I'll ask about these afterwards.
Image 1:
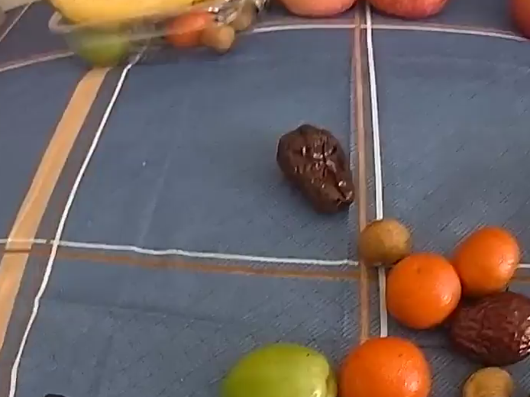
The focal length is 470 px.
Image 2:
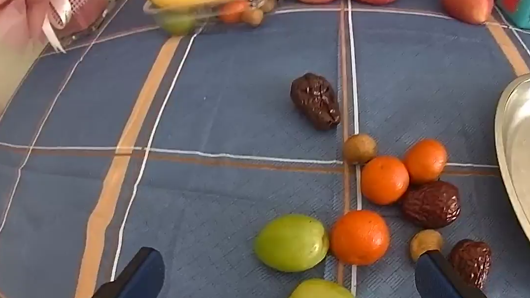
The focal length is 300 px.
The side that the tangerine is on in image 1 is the right.
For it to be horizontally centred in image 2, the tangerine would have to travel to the left.
